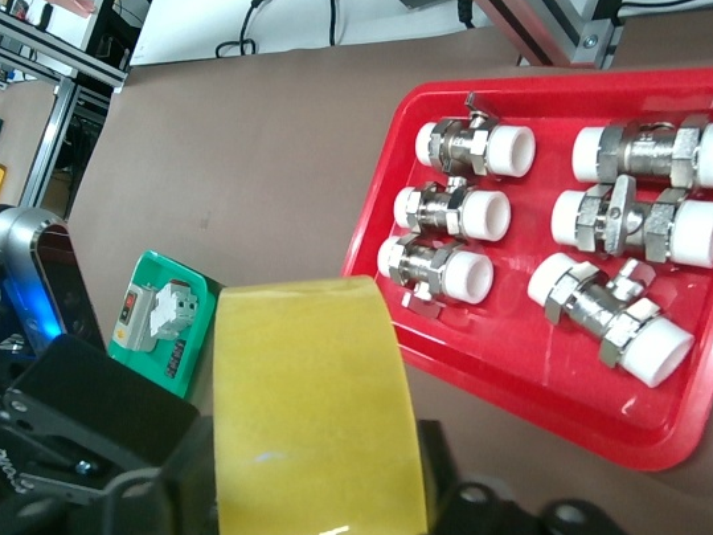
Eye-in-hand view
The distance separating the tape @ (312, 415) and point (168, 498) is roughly 4 centimetres.
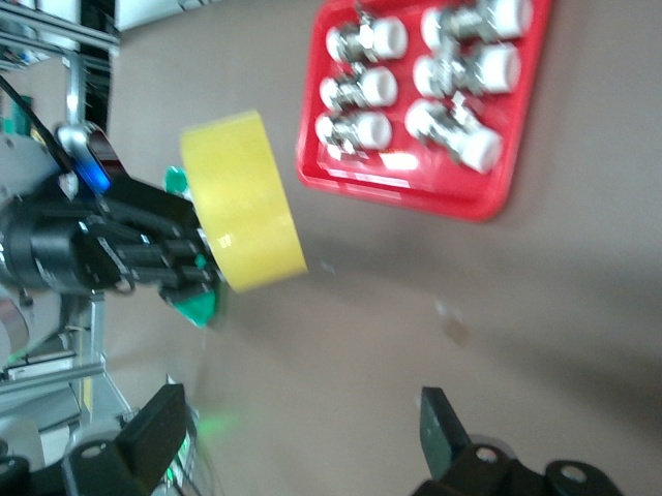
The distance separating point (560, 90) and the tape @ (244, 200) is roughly 33 centimetres.
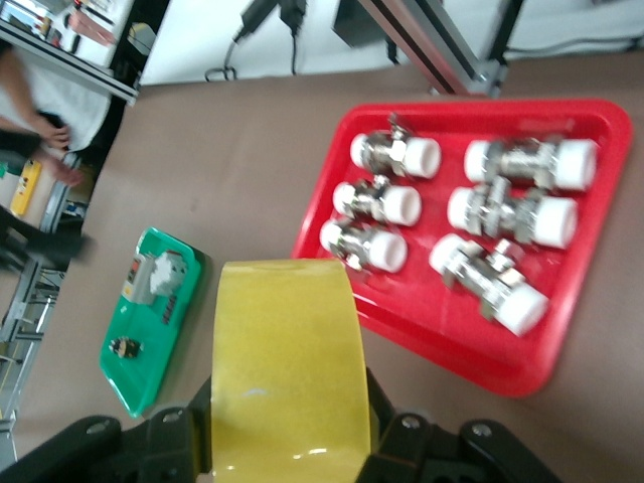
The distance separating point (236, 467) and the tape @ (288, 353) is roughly 4 centimetres.
